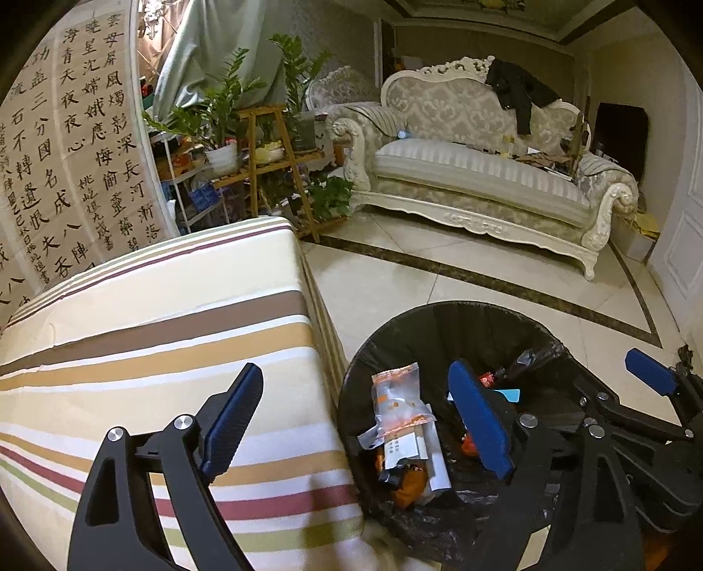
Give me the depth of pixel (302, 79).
Approx. 1021 mm
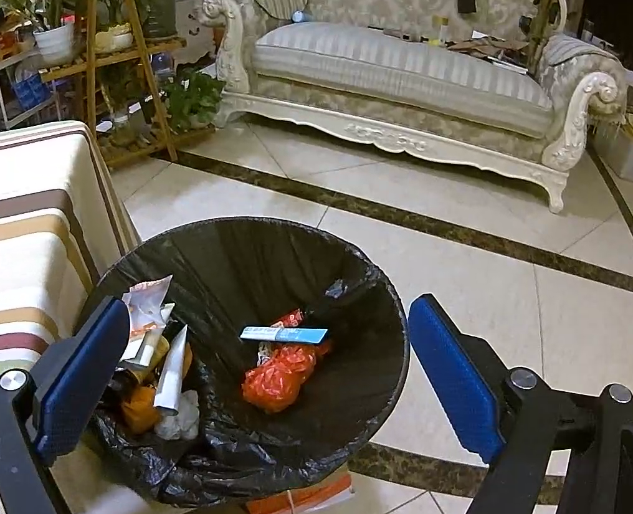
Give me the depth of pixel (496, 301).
Approx. 1078 mm
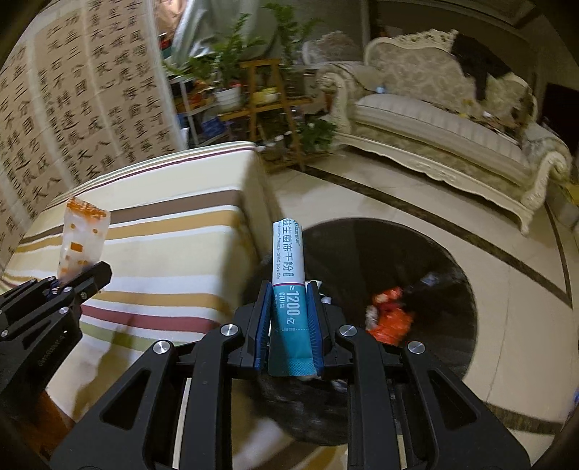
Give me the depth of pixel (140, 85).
Approx. 687 mm
